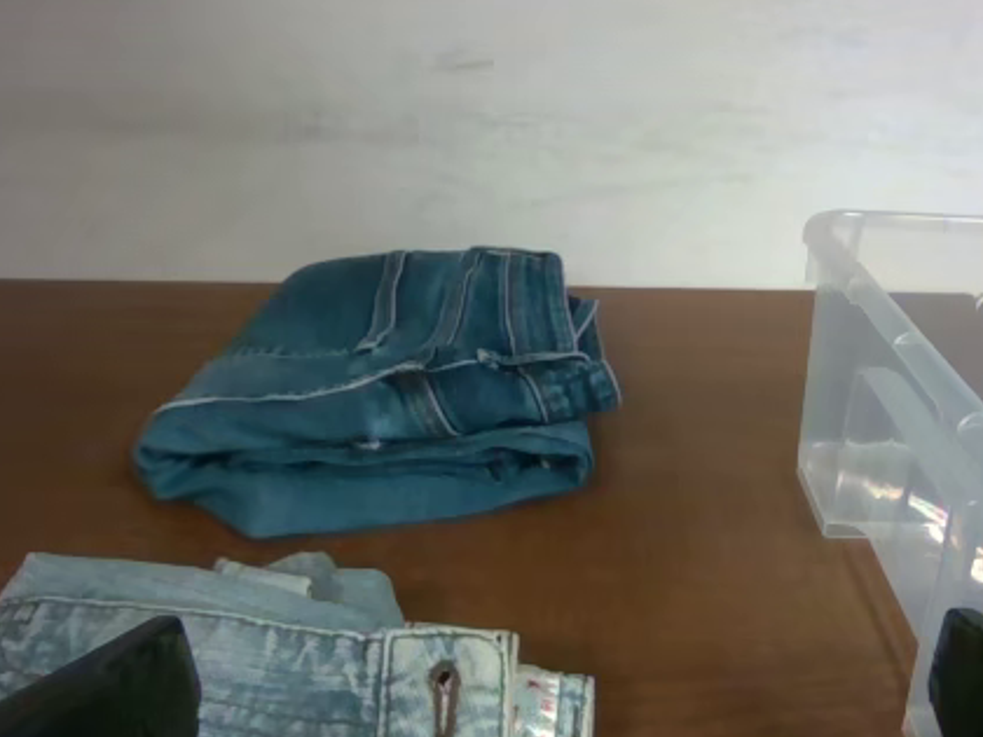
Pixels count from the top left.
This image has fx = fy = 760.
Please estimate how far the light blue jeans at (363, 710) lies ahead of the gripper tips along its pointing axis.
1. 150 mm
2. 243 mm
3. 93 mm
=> 3. 93 mm
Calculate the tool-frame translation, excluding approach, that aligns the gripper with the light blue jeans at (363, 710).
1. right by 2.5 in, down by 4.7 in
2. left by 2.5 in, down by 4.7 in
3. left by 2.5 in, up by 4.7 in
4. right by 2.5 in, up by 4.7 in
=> 2. left by 2.5 in, down by 4.7 in
